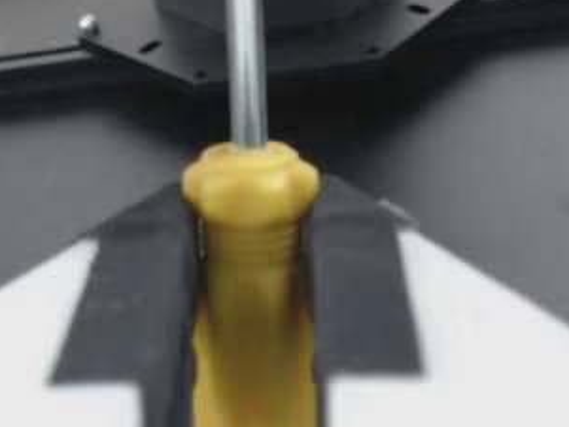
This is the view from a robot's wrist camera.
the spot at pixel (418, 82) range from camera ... 22.5 in.
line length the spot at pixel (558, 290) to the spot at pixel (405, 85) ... 6.2 in.
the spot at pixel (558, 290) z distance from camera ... 17.5 in.
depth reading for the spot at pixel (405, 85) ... 22.4 in.
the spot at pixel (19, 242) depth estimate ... 19.7 in.
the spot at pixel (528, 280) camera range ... 17.7 in.
